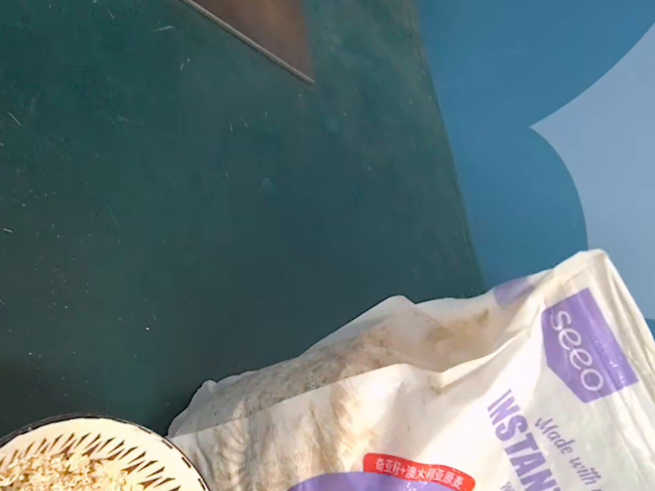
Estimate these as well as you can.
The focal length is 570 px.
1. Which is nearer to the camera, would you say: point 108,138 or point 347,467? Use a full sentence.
When point 108,138 and point 347,467 are compared by distance to the camera, the closer is point 347,467.
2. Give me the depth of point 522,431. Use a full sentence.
Relative to the camera, point 522,431 sits at a depth of 0.201 m.
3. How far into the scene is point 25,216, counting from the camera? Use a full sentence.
Point 25,216 has a depth from the camera of 0.253 m.
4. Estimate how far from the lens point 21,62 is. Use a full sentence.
The camera is separated from point 21,62 by 0.278 m.
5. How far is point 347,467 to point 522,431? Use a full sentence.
Measured in 3D, the distance from point 347,467 to point 522,431 is 0.065 m.
